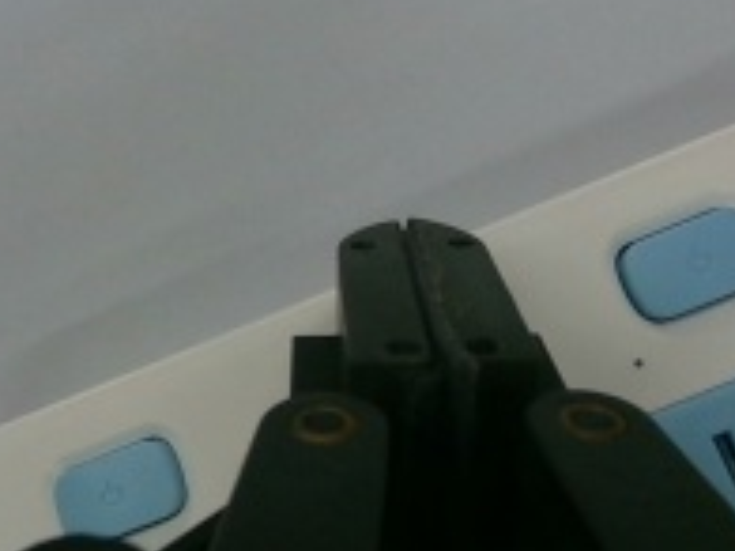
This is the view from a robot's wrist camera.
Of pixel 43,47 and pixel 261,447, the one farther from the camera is pixel 43,47.
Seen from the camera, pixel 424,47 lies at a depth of fifteen centimetres.
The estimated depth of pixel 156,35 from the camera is sixteen centimetres.
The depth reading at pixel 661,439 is seven centimetres.
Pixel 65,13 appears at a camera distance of sixteen centimetres.
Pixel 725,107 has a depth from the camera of fourteen centimetres.
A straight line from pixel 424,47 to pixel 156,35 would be five centimetres long.
